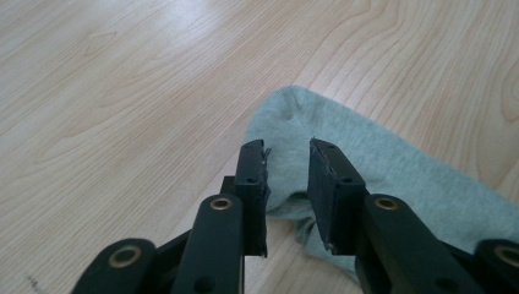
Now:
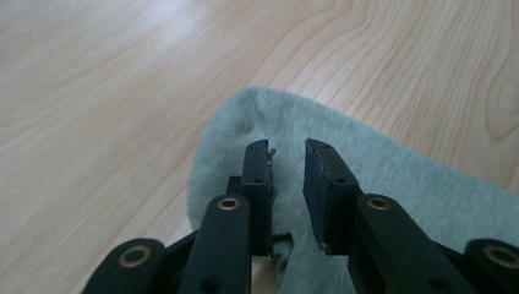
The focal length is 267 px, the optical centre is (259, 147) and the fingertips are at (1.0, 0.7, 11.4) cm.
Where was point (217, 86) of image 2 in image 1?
[274, 76]
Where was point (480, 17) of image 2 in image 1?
[498, 19]
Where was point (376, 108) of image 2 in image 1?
[407, 95]
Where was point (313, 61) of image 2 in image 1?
[354, 56]
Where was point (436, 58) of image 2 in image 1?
[459, 54]
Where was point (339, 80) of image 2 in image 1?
[376, 72]
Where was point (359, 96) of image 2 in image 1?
[393, 85]
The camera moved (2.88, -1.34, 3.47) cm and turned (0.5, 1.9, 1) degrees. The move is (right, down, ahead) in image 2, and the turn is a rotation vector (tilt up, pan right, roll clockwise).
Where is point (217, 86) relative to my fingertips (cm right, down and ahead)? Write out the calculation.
In image 1: (274, 76)
Lens distortion: small
Corrected for the turn = (274, 76) rotated by (-0.5, -1.9, -1) degrees = (264, 78)
Shift in x = 264 - 217 = 47 px
Pixels from centre = 264 - 259 = 5 px
Depth = (focal length * move right - pixels from centre * move ahead) / shift = (267 * 2.88 - 5 * 3.47) / 47 = (768.96 - 17.35) / 47 = 751.61 / 47 = 16.0 cm
Right of the camera = (x - centre x) * depth / focal length = (217 - 259) * 16.0 / 267 = -2.5 cm
Down from the camera = (y - centre y) * depth / focal length = (86 - 147) * 16.0 / 267 = -3.7 cm
From the fingertips = (right, down, depth) - fingertips = (-2.5, -3.7, 16.0) - (1.0, 0.7, 11.4) = (-3.5, -4.4, 4.6) cm
Between the fingers? no
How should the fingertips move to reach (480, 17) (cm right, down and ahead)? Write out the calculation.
In image 1: (498, 19)
Lens distortion: small
Corrected for the turn = (498, 19) rotated by (-0.5, -1.9, -1) degrees = (479, 21)
Shift in y = 21 - 17 = 4 px, too small to triangulate
Depth ≈ 17.7 cm
Right of the camera ≈ 14.8 cm
Down from the camera ≈ -8.7 cm
From the fingertips = (right, down, depth) - fingertips = (14.8, -8.7, 17.7) - (1.0, 0.7, 11.4) = (13.8, -9.4, 6.3) cm
Between the fingers? no
